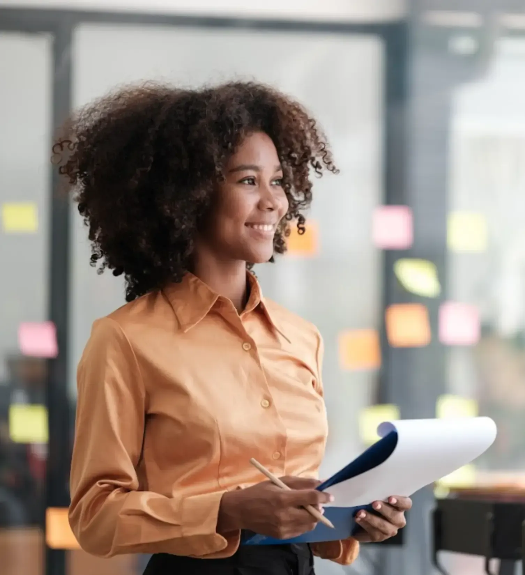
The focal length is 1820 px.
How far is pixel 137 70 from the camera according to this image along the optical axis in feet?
24.4

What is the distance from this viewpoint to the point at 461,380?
782cm

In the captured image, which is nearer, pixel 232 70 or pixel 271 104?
pixel 271 104

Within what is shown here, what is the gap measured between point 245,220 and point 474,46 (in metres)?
4.87

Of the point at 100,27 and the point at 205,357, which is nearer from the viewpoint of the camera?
the point at 205,357

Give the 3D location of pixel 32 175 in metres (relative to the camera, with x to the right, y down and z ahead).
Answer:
(-0.93, -0.45, 7.32)

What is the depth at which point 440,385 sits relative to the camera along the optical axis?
25.5 ft

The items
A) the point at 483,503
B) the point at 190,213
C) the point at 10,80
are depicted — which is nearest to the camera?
the point at 190,213

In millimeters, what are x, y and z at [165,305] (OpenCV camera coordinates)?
(-173, 32, 3225)

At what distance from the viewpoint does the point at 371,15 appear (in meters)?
7.81

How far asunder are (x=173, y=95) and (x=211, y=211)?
0.82 feet

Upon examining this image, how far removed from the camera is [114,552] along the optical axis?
9.47 feet

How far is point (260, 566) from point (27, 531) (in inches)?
173

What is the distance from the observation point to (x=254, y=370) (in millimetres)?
3176

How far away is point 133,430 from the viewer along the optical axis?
117 inches

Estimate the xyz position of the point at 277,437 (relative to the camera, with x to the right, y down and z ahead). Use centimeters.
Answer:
(3, 26, 309)

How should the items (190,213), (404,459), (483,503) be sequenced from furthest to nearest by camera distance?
(483,503), (190,213), (404,459)

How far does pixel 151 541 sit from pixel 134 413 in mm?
245

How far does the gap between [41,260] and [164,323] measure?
4.27 meters

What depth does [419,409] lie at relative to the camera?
771 cm

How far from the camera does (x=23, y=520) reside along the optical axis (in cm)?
726

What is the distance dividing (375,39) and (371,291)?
3.56 feet

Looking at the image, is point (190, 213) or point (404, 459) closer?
point (404, 459)
